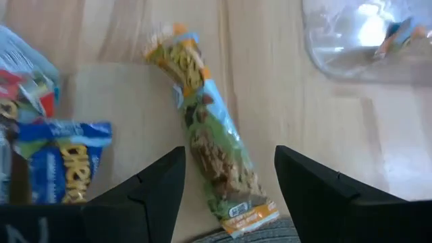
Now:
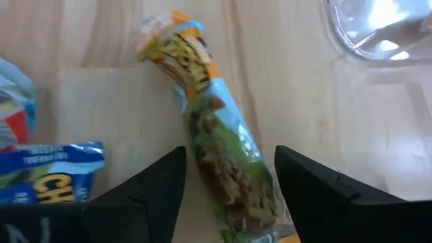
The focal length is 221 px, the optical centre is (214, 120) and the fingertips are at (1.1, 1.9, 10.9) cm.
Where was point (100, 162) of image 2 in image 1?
[109, 139]
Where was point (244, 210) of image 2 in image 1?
[227, 182]
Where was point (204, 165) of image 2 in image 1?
[196, 147]
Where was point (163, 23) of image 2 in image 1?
[166, 35]
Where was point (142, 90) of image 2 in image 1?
[145, 85]
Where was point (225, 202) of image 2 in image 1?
[212, 176]
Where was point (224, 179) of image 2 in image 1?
[212, 159]
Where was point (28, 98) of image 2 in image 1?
[53, 82]
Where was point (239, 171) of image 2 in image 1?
[224, 153]
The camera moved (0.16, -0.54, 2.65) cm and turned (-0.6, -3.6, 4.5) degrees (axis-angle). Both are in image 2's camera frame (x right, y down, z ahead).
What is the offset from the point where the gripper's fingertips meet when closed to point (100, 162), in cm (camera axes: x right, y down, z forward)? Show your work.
In image 1: (109, 139)
Lens distortion: small
With the camera's turn undone = (109, 139) rotated by (0.6, 3.6, -4.5) degrees = (127, 144)
Shift in x = 127 - 100 = 27 px
Pixels from centre = 127 - 214 = -87 px
Depth = (focal length * move right - pixels from centre * move ahead) / shift = (221 * 0.16 - (-87) * 2.65) / 27 = (35.36 - (-230.55)) / 27 = 265.91 / 27 = 9.8 cm
Right of the camera = (x - centre x) * depth / focal length = (100 - 214) * 9.8 / 221 = -5.1 cm
Down from the camera = (y - centre y) * depth / focal length = (162 - 120) * 9.8 / 221 = 1.9 cm
From the fingertips = (right, down, depth) - fingertips = (-5.1, 1.9, 9.8) - (1.1, 1.9, 10.9) = (-6.2, 0.0, -1.1) cm
Between the fingers? no
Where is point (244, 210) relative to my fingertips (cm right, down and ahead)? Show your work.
In image 1: (227, 182)
Lens distortion: small
With the camera's turn undone = (227, 182) rotated by (0.6, 3.6, -4.5) degrees = (246, 178)
Shift in y = 178 - 210 = -32 px
Pixels from centre = 178 - 120 = 58 px
Depth = (focal length * move down - pixels from centre * move ahead) / shift = (221 * (-0.54) - 58 * 2.65) / (-32) = (-119.34 - 153.7) / (-32) = -273.04 / (-32) = 8.5 cm
Right of the camera = (x - centre x) * depth / focal length = (244 - 214) * 8.5 / 221 = 1.2 cm
Down from the camera = (y - centre y) * depth / focal length = (210 - 120) * 8.5 / 221 = 3.5 cm
From the fingertips = (right, down, depth) - fingertips = (1.2, 3.5, 8.5) - (1.1, 1.9, 10.9) = (0.1, 1.6, -2.4) cm
Between the fingers? maybe
